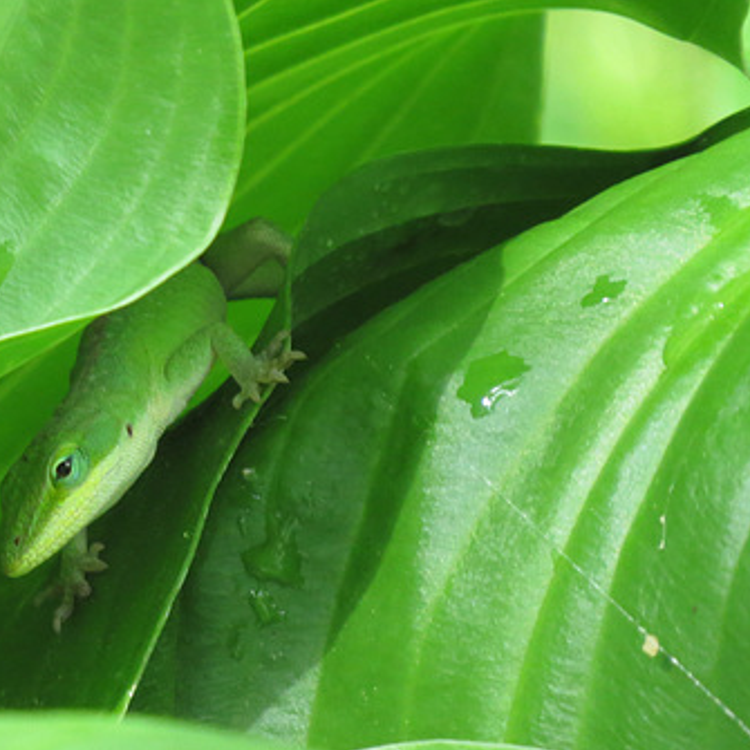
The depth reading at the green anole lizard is 19.2 cm.
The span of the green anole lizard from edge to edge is 1.0 cm.
